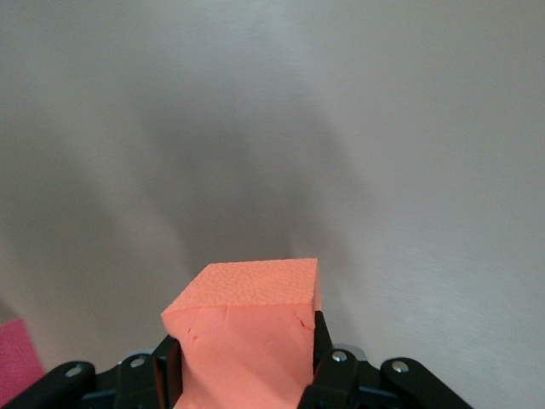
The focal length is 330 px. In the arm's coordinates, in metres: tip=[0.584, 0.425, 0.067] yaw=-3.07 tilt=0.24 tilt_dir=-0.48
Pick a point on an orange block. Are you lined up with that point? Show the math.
Orange block: at (241, 321)
Spot straight below the gripper: (252, 325)
Error right in the picture ≈ 0.007 m, after correcting for the viewing angle (in raw pixels, the point is left of the landing spot)
Error up in the picture ≈ 0.017 m
Picture right, in the arm's axes = (cos(yaw), sin(yaw)) = (cos(-3.07), sin(-3.07)) = (-0.997, -0.072)
Picture up, in the arm's axes = (-sin(yaw), cos(yaw)) = (0.072, -0.997)
Move = error right · picture right + error up · picture up = 0.007 · (-0.997, -0.072) + 0.017 · (0.072, -0.997) = (-0.006, -0.017) m
Target = tip + move = (0.584, 0.425) + (-0.006, -0.017) = (0.578, 0.408) m
Length of the move = √((-0.006)² + (-0.017)²) = 0.018 m
Lined up (within 0.02 m)? 0.018 < 0.02, so yes
